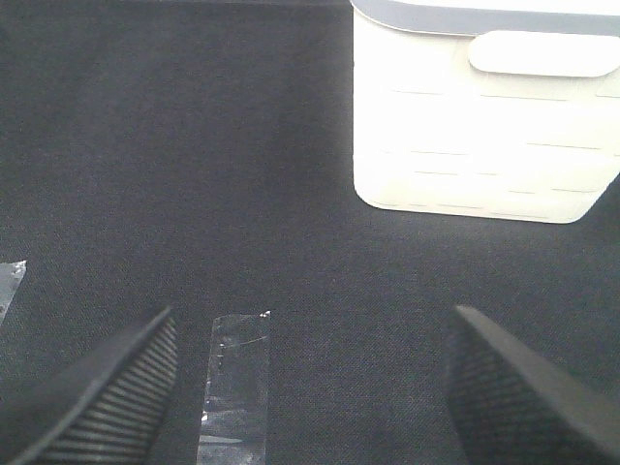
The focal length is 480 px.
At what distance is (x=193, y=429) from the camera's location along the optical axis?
33.2 centimetres

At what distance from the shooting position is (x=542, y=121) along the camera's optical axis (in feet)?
1.13

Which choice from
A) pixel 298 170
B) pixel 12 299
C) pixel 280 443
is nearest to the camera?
pixel 280 443

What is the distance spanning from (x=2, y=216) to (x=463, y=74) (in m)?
0.41

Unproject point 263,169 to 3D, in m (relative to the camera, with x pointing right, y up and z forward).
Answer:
(-0.047, 0.047, 0.488)

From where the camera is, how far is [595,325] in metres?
0.39

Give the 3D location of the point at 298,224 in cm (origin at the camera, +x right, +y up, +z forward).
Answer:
(-1.0, -0.8, 44.6)

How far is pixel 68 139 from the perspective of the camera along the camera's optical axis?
0.51m

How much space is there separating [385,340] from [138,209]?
25.3cm

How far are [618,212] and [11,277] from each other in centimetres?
54.2

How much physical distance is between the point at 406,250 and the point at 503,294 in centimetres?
8.6

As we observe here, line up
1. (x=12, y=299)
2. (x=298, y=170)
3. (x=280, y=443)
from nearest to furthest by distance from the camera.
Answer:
(x=280, y=443) < (x=12, y=299) < (x=298, y=170)

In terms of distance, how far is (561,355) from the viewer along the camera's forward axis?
0.37 m

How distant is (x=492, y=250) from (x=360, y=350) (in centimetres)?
15.4

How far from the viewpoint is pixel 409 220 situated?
1.476 feet

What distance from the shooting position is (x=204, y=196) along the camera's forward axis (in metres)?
0.46

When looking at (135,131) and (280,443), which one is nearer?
(280,443)

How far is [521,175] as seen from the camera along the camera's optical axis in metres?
0.40

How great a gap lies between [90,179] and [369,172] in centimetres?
27.0

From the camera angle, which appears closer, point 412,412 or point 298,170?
point 412,412

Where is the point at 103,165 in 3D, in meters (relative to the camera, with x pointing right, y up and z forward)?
(-0.207, 0.050, 0.487)

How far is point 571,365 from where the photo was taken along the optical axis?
1.195 feet

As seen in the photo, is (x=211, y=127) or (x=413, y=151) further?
(x=211, y=127)
